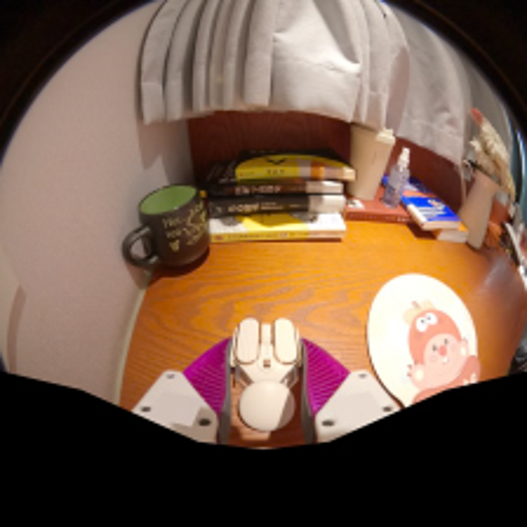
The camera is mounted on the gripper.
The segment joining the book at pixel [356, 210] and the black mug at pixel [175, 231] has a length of 0.308m.
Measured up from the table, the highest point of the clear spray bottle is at 0.153m.
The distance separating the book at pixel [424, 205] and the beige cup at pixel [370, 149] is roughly 0.188m.
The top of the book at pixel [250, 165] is 0.096m above the table.
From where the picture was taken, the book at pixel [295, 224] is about 0.306m away.
